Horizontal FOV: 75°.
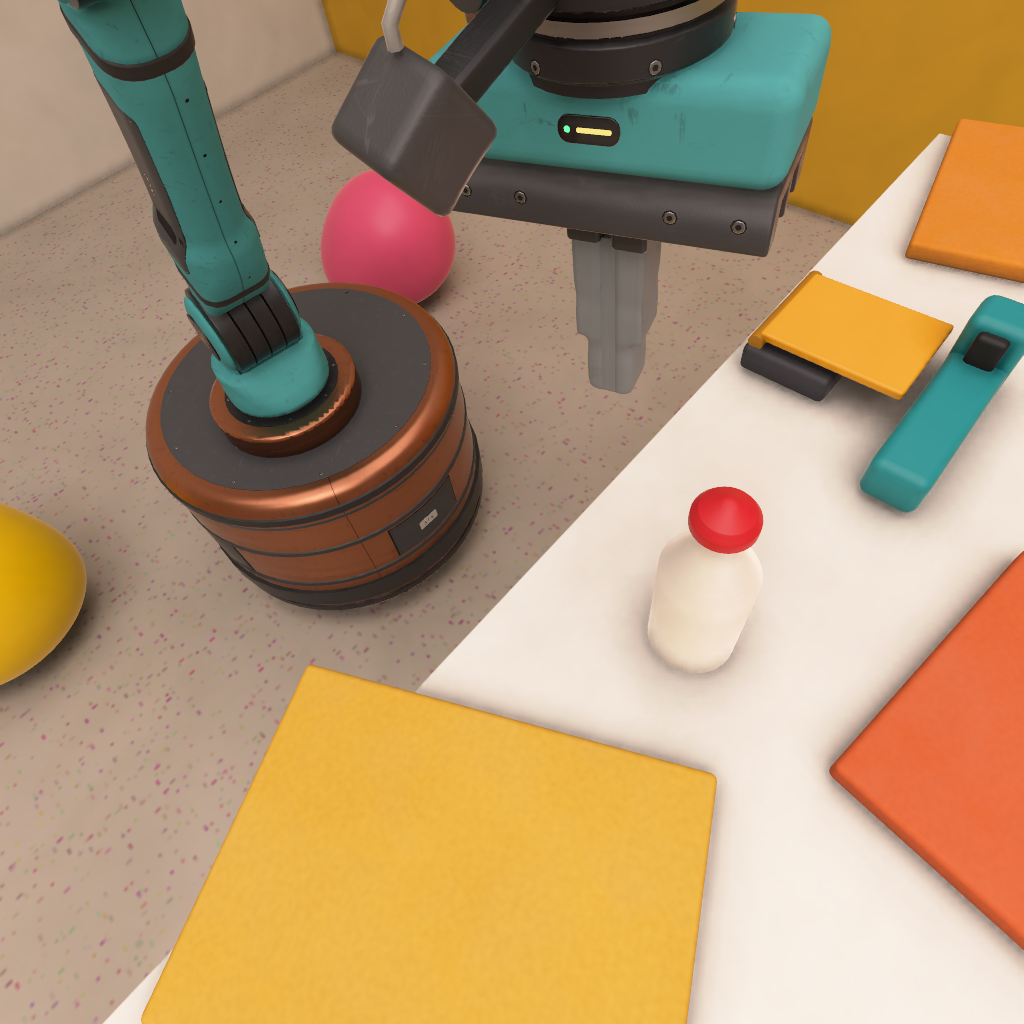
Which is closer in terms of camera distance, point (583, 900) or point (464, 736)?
point (583, 900)

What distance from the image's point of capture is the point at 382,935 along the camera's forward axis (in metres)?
0.419

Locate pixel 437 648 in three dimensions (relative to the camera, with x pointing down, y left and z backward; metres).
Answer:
(0.285, 0.156, -1.384)

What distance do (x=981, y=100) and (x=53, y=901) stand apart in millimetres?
2609

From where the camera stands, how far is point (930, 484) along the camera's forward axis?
535mm

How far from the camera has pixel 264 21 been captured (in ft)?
9.091

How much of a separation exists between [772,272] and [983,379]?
1.493 meters

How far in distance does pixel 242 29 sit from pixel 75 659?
2.639 m

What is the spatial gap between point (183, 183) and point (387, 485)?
541mm

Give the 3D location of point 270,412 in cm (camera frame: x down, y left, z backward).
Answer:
(-16.5, 40.0, -109.7)

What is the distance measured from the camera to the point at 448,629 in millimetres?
1405

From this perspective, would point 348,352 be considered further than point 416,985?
Yes

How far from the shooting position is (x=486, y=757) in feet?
1.551

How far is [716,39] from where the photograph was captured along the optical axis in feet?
0.564

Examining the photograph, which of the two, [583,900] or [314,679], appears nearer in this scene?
[583,900]

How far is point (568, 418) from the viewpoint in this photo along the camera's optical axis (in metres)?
1.693

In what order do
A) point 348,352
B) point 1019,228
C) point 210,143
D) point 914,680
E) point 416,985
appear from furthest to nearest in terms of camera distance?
1. point 348,352
2. point 1019,228
3. point 210,143
4. point 914,680
5. point 416,985

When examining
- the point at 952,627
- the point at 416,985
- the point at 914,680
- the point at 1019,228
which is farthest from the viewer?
the point at 1019,228

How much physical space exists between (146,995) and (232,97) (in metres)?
3.319

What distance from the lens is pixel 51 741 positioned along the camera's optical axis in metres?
1.359

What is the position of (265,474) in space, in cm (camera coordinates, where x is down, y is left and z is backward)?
(-6.3, 41.5, -111.6)

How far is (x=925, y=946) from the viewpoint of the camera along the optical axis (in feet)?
1.331

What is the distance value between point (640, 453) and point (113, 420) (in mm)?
1759
